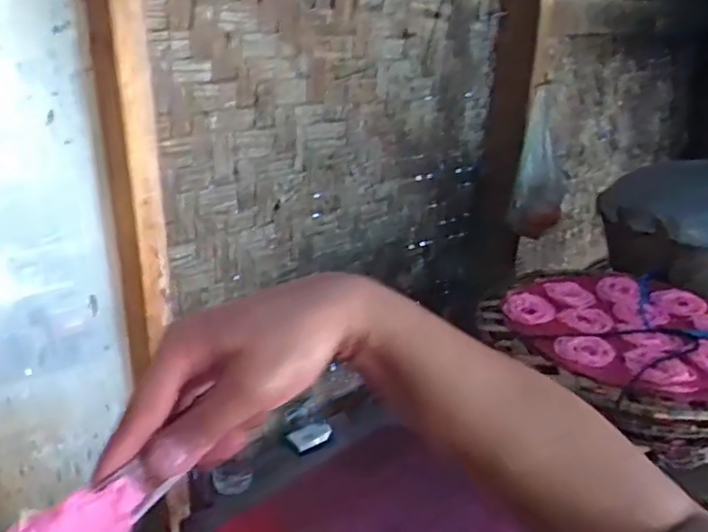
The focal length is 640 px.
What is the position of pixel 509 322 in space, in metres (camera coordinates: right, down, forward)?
(0.239, 0.086, 0.984)

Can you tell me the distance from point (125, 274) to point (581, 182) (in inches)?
54.26

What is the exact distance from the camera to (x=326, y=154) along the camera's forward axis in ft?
3.617

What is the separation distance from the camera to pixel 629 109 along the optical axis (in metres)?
2.002

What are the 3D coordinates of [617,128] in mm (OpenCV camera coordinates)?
(804, -419, 1956)

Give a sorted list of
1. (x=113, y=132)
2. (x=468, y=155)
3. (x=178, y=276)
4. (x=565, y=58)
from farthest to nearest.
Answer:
(x=565, y=58), (x=468, y=155), (x=178, y=276), (x=113, y=132)

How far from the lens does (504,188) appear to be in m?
1.430

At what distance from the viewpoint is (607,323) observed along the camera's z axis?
3.091ft

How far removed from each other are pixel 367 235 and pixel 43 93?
67.0 cm

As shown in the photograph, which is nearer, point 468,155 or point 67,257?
point 67,257

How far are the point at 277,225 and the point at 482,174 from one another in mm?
575

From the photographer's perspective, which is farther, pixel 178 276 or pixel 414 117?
pixel 414 117

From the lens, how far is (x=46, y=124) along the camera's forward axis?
2.439 ft

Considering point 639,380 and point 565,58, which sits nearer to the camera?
point 639,380

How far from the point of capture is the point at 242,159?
3.246 feet

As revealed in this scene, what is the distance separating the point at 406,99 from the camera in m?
1.242

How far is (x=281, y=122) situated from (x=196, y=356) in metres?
0.778

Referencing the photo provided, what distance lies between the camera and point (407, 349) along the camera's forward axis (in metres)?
0.332

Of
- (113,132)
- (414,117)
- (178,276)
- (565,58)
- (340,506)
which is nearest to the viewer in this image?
(113,132)

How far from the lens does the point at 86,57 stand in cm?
74.8

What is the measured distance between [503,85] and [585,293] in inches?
23.13

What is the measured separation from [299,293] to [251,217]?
739 mm

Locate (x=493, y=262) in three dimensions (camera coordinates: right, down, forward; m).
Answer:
(0.312, -0.007, 1.439)
